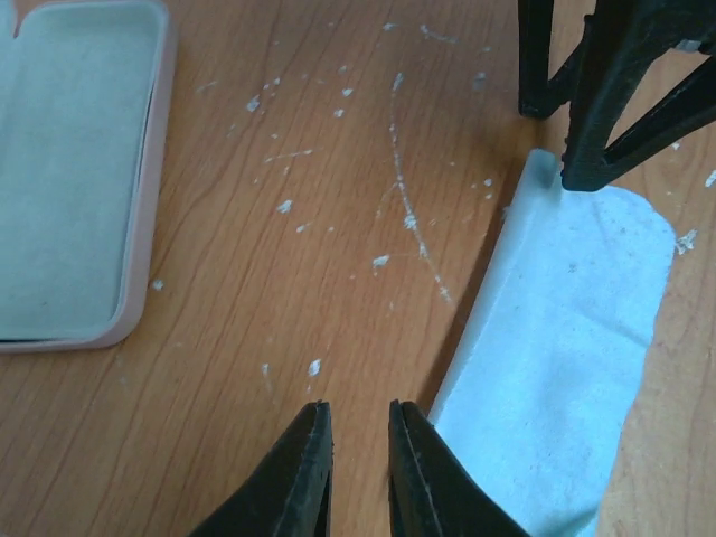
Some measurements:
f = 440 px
**Question:** How far from the camera would you say the surface at column 130, row 168 is? Round it.
**Answer:** 19 cm

**Question:** How far from the camera would you say the surface at column 346, row 285 is? Round it.
**Answer:** 17 cm

**Question:** How far from the camera would you say the surface at column 413, row 242 is? Round it.
**Answer:** 18 cm

